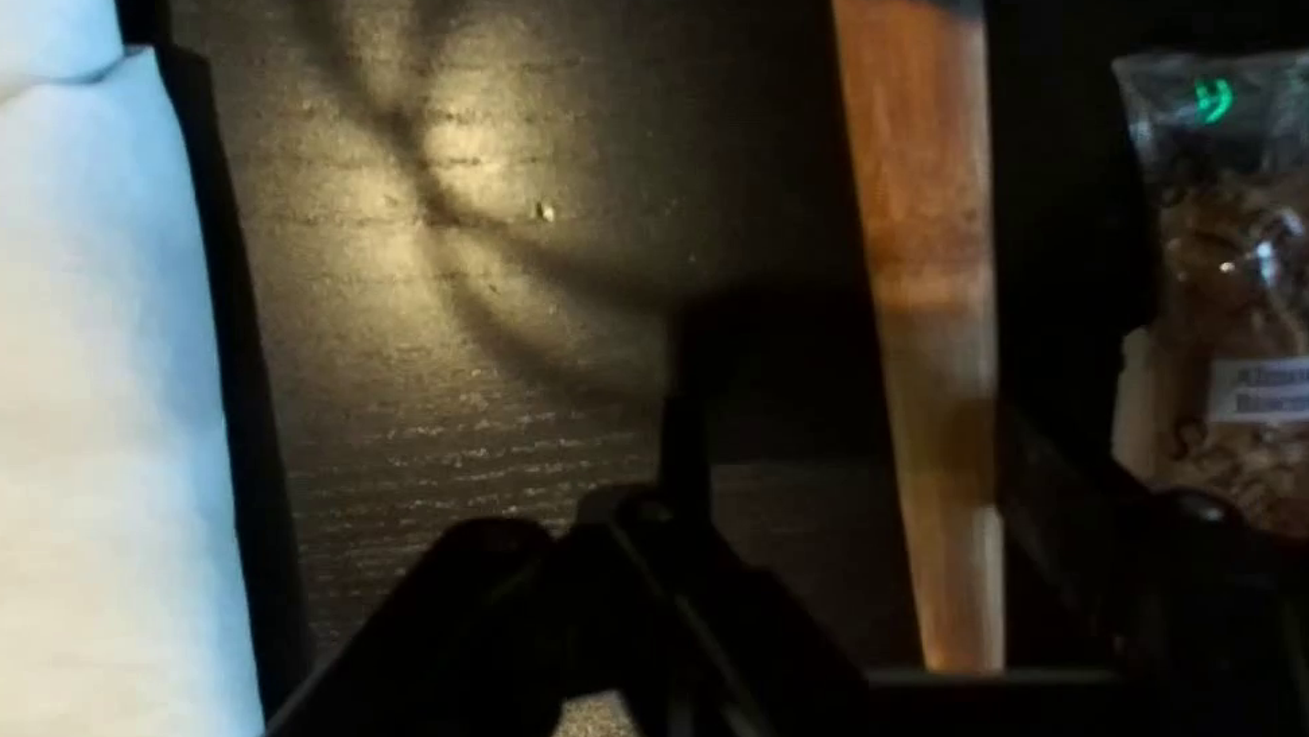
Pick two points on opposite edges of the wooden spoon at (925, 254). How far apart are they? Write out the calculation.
Actual span ≈ 1.9 cm
Edges: (865, 260), (993, 248)
Apparent span = √((993 − 865)² + (260 − 248)²) = 129 px
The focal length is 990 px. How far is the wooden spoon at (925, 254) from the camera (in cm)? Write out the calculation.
Depth = focal length × actual span ÷ apparent span = 990 × 1.9 ÷ 129 = 14.6 cm
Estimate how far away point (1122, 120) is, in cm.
15.9
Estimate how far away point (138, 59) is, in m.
0.161
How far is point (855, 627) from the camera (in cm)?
19.1
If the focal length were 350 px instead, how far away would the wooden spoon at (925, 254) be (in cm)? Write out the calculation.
Depth = focal length × actual span ÷ apparent span = 350 × 1.9 ÷ 129 = 5.2 cm
